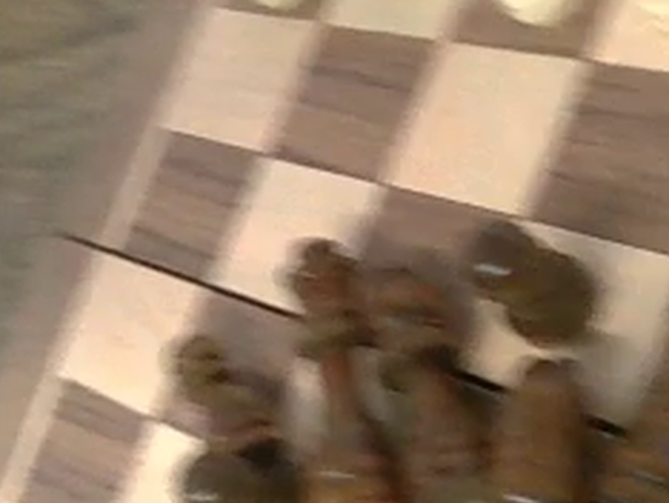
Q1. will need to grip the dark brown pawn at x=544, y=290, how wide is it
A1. 0.5 inches

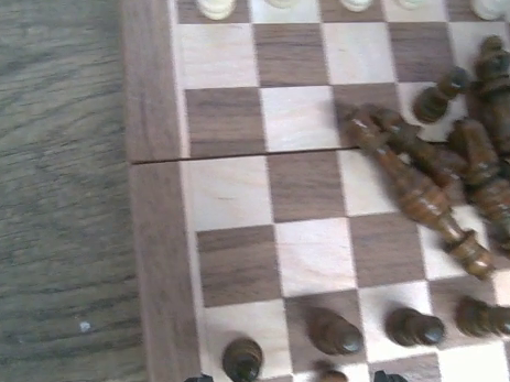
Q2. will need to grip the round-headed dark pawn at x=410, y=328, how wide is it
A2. 0.5 inches

